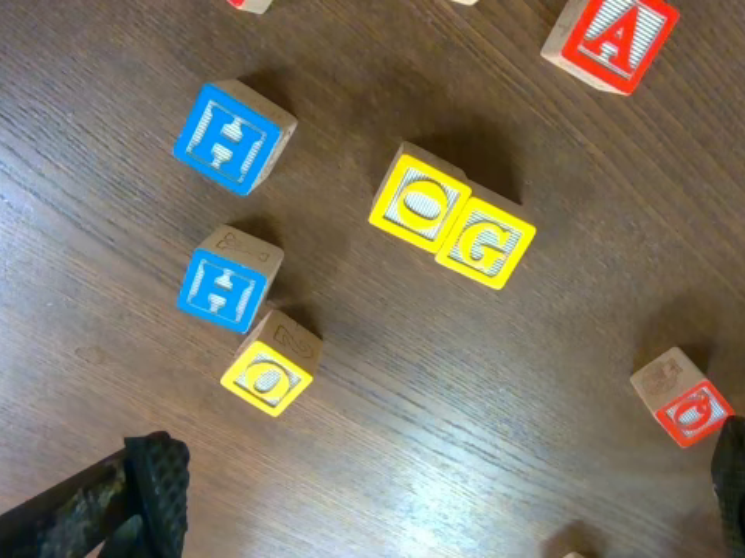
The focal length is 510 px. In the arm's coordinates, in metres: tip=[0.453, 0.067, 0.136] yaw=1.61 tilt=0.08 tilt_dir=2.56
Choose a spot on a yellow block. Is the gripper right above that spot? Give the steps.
Yellow block: at (488, 241)
Where the gripper would land: (420, 253)
Gap right in the picture ~ 0.026 m
Gap up in the picture ~ 0.005 m
Picture right, in the arm's axes = (cos(yaw), sin(yaw)) = (cos(1.61), sin(1.61)) = (-0.039, 0.999)
Picture up, in the arm's axes = (-sin(yaw), cos(yaw)) = (-0.999, -0.039)
Move = gap right * picture right + gap up * picture up = 0.026 * (-0.039, 0.999) + 0.005 * (-0.999, -0.039) = (-0.006, 0.026) m
Target = tip + move = (0.453, 0.067) + (-0.006, 0.026) = (0.447, 0.093) m
Distance to move = sqrt((-0.006)**2 + 0.026**2) = 0.027 m
Lined up (within 0.02 m)? 0.027 >= 0.02, so no
